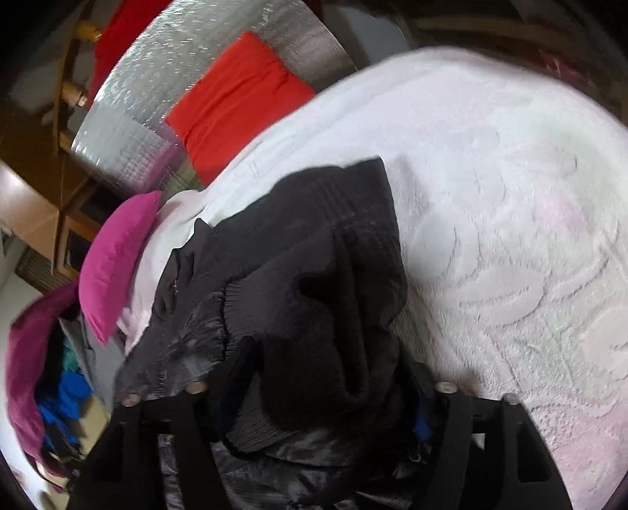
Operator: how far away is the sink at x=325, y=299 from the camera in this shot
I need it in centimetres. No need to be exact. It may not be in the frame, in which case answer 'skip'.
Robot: skip
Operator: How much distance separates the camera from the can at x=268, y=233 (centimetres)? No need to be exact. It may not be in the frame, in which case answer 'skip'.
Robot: skip
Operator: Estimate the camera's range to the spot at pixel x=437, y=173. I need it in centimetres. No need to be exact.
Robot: I'd say 15 centimetres.
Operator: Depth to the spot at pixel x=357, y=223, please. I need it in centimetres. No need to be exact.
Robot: Maybe 12 centimetres.
